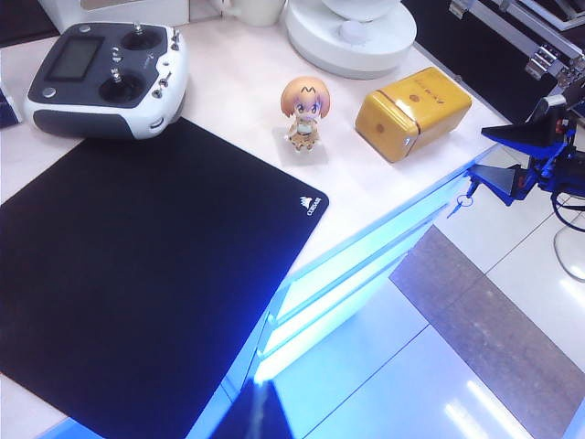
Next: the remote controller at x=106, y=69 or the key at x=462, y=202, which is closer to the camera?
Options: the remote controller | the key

the remote controller

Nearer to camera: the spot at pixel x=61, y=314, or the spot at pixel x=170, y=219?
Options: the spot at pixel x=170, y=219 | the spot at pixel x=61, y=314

the spot at pixel x=61, y=314

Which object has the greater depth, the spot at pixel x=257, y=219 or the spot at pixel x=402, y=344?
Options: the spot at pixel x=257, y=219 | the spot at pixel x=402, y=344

the spot at pixel x=402, y=344

